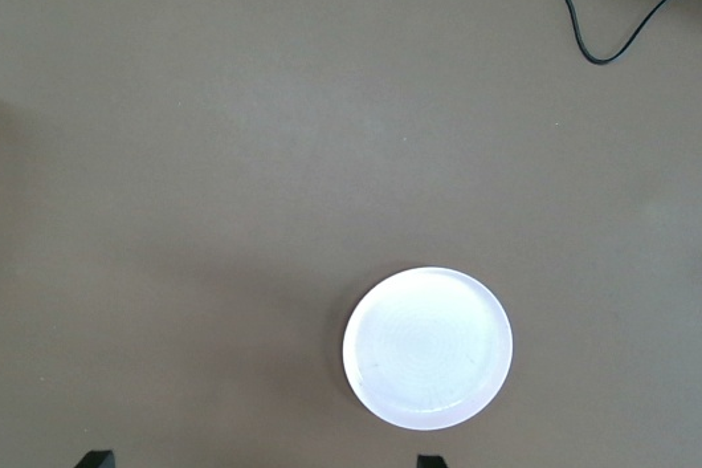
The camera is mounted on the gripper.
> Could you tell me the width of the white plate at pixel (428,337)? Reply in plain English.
Probably around 7.3 in.
